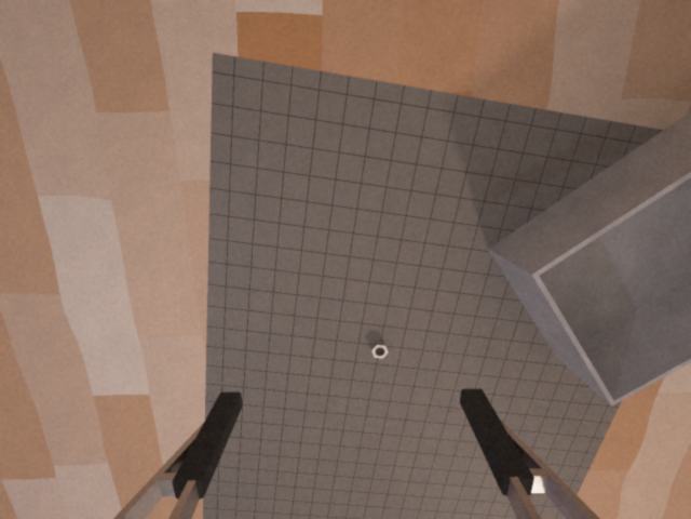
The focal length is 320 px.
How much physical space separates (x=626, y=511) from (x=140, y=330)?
1.771 feet

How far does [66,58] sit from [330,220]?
20.4 centimetres

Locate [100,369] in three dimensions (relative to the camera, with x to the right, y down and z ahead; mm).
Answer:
(-215, 96, 281)

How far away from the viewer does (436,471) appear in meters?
0.329

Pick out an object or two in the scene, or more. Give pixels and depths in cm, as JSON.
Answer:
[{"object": "nut", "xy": [381, 353], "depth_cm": 28.2}, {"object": "bin", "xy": [614, 273], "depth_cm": 26.7}]

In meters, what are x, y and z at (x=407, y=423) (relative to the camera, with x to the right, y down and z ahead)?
(0.060, 0.158, 0.310)

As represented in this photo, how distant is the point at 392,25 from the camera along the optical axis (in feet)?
0.696

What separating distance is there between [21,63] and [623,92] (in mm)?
413

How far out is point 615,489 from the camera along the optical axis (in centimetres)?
34.5

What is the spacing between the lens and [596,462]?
0.333m

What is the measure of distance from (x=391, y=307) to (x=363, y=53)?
0.624ft

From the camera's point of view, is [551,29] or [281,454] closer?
[551,29]

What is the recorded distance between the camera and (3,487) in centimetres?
31.7

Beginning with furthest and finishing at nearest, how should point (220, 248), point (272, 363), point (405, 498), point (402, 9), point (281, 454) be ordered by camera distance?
1. point (405, 498)
2. point (281, 454)
3. point (272, 363)
4. point (220, 248)
5. point (402, 9)

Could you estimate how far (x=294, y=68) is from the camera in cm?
21.7

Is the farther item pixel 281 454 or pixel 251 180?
pixel 281 454

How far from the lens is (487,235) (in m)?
0.256

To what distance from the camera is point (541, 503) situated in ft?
1.140
